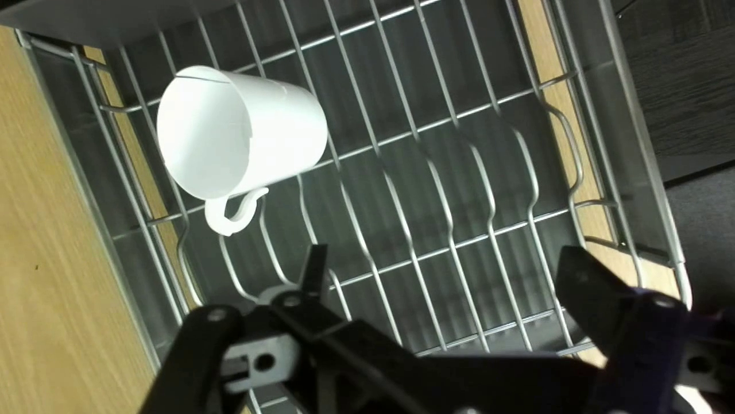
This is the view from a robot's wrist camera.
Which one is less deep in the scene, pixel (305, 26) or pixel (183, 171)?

Pixel (183, 171)

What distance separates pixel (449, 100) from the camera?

31.3 centimeters

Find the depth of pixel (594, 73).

26.1 centimeters

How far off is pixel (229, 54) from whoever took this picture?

31.4 centimeters

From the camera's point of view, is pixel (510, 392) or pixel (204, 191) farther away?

Pixel (204, 191)

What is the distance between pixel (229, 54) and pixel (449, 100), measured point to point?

16.7 centimeters

